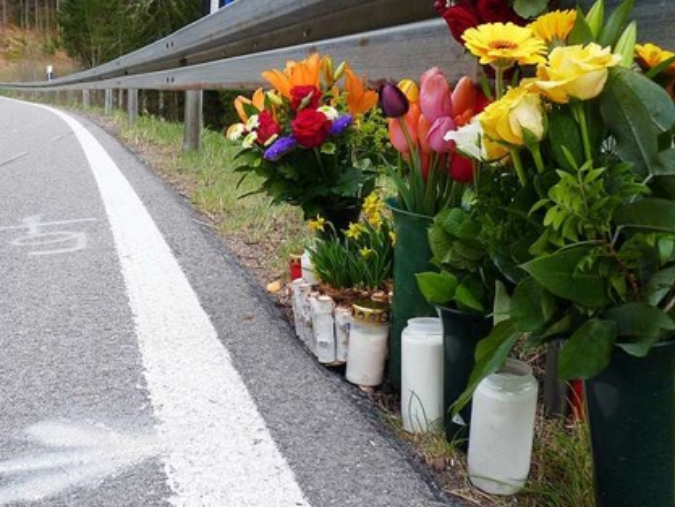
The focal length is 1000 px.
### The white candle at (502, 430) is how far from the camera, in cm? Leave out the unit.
126.9

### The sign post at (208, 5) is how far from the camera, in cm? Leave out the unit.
485.0

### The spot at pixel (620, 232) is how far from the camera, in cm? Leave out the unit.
111.9

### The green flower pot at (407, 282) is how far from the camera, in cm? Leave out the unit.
150.3

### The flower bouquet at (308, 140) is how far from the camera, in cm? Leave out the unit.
184.2

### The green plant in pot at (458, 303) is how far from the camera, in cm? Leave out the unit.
128.0

